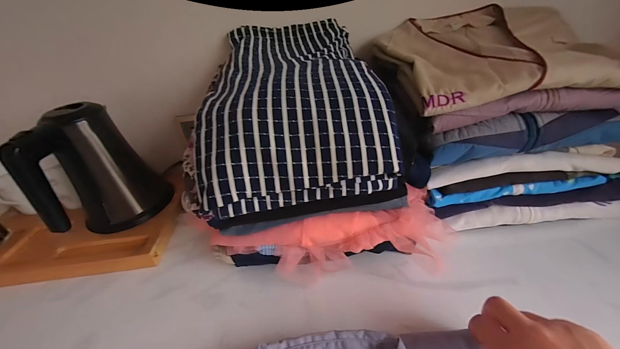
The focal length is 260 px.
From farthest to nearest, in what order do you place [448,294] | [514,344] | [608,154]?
[608,154] → [448,294] → [514,344]

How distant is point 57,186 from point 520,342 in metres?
0.688

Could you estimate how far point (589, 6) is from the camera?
0.789 m

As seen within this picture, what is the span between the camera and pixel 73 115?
388 mm

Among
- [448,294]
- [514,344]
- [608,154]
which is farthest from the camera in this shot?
[608,154]

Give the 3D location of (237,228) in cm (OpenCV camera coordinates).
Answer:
(-8.9, 6.6, 32.2)

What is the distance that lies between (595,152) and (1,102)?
1198 millimetres

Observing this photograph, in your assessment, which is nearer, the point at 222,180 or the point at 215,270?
the point at 222,180

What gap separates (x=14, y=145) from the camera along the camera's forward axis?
330 millimetres

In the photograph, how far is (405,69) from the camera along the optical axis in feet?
1.197

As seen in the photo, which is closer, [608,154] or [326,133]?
[326,133]

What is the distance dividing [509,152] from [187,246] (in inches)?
20.20

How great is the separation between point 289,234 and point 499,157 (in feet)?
1.041

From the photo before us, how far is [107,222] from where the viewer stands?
450 mm

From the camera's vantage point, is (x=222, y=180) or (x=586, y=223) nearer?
(x=222, y=180)

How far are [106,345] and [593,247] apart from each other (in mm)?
664

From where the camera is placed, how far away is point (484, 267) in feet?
1.218

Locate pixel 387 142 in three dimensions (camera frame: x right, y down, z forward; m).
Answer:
(0.071, -0.029, 0.241)

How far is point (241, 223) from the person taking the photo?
31.8 centimetres

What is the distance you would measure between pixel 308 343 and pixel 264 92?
263 millimetres

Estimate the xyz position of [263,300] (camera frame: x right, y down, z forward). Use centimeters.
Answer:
(-6.5, 17.6, 36.3)

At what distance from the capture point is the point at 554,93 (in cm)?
31.8

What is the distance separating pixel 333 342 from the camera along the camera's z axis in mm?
269
